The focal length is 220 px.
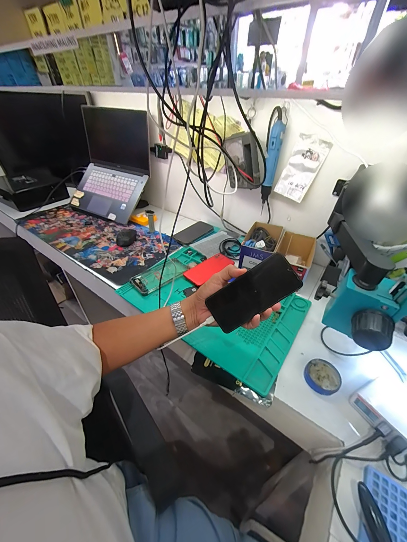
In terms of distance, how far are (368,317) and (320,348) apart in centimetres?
18.7

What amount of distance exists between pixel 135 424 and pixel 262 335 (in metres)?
0.33

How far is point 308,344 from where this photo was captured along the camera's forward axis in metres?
0.48

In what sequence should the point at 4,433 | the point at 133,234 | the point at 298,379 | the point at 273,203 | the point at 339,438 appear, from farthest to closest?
the point at 133,234
the point at 273,203
the point at 298,379
the point at 339,438
the point at 4,433

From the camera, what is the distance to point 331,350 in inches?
18.62

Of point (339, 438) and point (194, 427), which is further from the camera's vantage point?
point (194, 427)

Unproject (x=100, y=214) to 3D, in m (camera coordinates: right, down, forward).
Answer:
(-0.441, -0.242, 0.928)

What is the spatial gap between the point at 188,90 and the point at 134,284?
0.46 m

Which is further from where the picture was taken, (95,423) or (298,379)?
(95,423)

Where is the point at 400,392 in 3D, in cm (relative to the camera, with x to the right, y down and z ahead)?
(35.4, 21.9, 38.8)

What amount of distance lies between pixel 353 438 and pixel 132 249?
72.3 cm

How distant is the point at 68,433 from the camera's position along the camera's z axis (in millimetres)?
252

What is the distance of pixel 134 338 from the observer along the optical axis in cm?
39.3

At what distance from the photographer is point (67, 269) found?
2.745 ft

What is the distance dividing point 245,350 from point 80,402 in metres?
0.31

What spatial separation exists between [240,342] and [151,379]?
0.87 metres

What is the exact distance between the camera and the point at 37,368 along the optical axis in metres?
0.23

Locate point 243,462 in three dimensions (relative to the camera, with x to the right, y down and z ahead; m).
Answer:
(0.164, 0.795, 0.894)

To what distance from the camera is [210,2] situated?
1.097 ft

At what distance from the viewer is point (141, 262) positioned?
2.290 ft

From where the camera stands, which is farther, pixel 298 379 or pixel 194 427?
pixel 194 427

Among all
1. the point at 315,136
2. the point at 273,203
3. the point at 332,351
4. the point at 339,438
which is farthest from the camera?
the point at 273,203

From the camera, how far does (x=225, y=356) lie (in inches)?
18.05
